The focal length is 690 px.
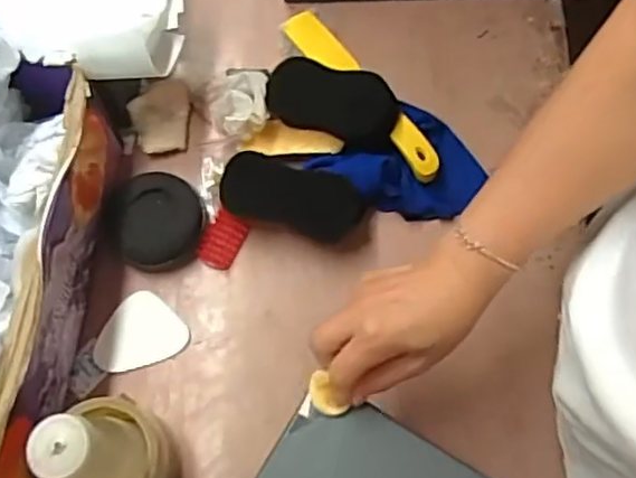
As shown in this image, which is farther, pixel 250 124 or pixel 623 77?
pixel 250 124

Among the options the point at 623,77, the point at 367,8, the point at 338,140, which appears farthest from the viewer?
the point at 367,8

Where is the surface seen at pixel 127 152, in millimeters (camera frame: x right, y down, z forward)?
(-198, -90, 709)

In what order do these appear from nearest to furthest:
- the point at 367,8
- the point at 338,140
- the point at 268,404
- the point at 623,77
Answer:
the point at 623,77, the point at 268,404, the point at 338,140, the point at 367,8

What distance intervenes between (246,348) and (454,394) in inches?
7.31

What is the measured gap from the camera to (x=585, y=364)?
0.408 m

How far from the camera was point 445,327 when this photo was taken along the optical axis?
0.472 metres

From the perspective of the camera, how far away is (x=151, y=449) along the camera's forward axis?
0.528 meters

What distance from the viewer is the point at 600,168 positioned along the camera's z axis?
0.429m

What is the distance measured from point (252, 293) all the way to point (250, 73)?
0.758 ft

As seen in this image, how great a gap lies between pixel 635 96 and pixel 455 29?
36.5 centimetres

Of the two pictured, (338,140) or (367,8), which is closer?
(338,140)

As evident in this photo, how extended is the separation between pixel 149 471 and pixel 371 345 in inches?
7.84

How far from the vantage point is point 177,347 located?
633 millimetres

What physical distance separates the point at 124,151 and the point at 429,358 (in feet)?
1.301

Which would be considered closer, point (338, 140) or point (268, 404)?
point (268, 404)

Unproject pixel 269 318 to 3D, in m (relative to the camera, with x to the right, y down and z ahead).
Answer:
(-0.045, 0.072, 0.640)

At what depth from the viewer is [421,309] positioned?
18.50 inches

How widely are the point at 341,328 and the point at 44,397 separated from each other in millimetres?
257

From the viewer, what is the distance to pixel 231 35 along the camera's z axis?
0.787 meters

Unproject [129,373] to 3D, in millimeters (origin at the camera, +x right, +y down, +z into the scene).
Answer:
(-169, 119, 621)

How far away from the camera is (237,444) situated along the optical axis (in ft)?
1.954

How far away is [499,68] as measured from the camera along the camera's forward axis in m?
0.721
